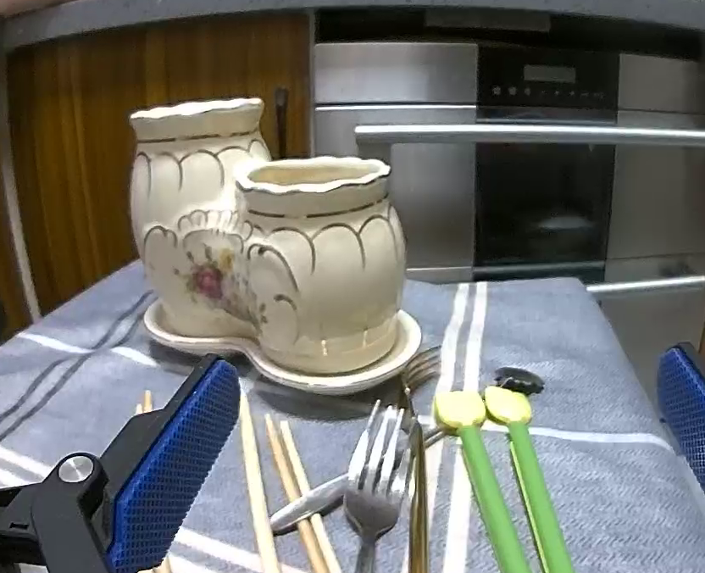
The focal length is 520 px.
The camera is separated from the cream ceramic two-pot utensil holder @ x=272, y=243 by 24.1cm.
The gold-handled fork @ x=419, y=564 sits 17.0cm from the camera.
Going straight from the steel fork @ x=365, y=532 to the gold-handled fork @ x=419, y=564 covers 2.7cm.
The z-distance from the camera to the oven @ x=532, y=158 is 61.4cm.
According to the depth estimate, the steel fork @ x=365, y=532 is 18.9cm from the camera.
